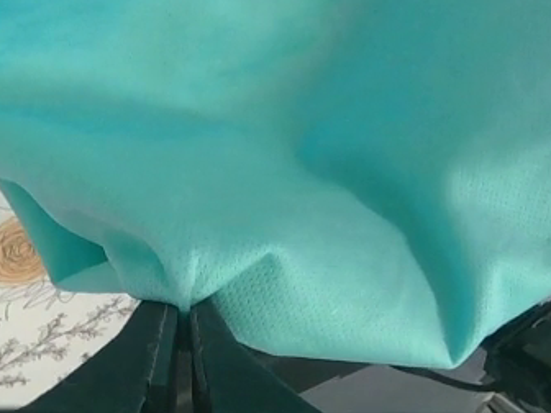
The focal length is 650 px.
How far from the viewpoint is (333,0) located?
0.824 feet

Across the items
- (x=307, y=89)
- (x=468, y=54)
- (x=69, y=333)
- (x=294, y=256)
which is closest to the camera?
(x=294, y=256)

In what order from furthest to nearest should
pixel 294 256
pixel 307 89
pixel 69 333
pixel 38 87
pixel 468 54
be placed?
1. pixel 69 333
2. pixel 307 89
3. pixel 468 54
4. pixel 38 87
5. pixel 294 256

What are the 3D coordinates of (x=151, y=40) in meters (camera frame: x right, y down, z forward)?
(-0.043, -0.057, 0.220)

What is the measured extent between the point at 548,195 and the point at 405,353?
0.207ft

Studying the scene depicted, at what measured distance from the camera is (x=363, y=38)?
9.68 inches

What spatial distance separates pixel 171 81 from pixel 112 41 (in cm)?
2.5

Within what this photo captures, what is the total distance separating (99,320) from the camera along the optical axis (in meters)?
0.33

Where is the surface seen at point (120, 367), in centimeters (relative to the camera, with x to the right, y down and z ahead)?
(-2.2, 2.3, 8.9)

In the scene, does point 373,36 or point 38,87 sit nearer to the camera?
point 38,87

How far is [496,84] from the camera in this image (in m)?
0.21

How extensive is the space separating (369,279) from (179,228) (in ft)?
0.18

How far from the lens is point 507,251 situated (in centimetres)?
19.3

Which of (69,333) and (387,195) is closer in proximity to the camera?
(387,195)

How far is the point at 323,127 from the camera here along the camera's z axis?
22.9 cm

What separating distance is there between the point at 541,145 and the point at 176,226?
0.393 feet

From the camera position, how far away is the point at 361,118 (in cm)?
22.4

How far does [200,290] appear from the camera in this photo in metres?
0.13

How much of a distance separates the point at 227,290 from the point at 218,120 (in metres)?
0.10

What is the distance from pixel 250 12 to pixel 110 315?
0.18m

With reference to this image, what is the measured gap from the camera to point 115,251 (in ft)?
0.45

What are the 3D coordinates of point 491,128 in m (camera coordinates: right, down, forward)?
(0.063, -0.023, 0.202)
